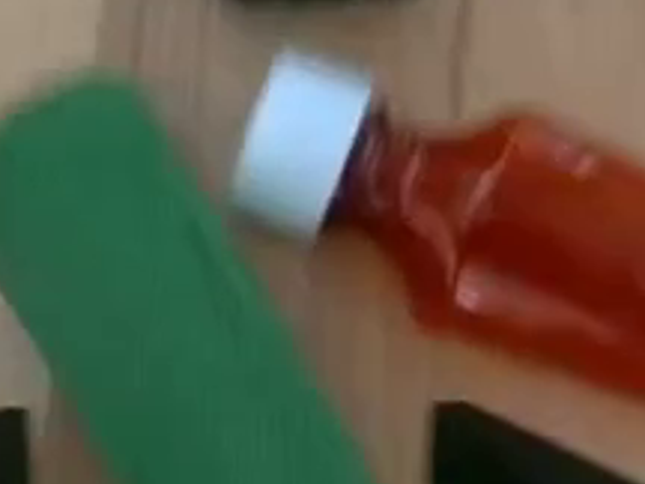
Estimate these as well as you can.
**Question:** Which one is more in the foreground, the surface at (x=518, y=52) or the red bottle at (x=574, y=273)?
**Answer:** the red bottle at (x=574, y=273)

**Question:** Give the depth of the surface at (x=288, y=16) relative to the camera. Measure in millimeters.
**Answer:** 203mm

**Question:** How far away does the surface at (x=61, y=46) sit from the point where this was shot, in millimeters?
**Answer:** 195mm

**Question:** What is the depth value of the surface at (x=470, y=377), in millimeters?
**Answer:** 200mm

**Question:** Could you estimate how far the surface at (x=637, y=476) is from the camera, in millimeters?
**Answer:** 202mm

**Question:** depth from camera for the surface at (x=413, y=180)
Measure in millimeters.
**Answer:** 179mm

